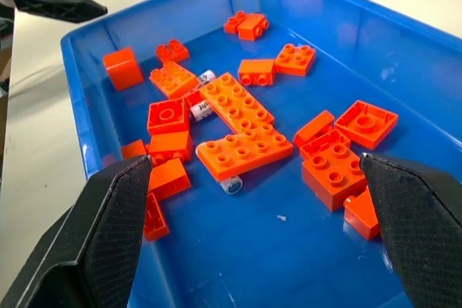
Would a gripper entering from the right border of the photo reach the orange toy brick at pixel [364, 123] sooner than one entering from the left border?
Answer:
Yes
In normalised coordinates running from -1 at the right edge to +1 at the left edge, is the orange toy brick at pixel [364, 123]'s horizontal coordinate negative or positive?
Answer:
Negative
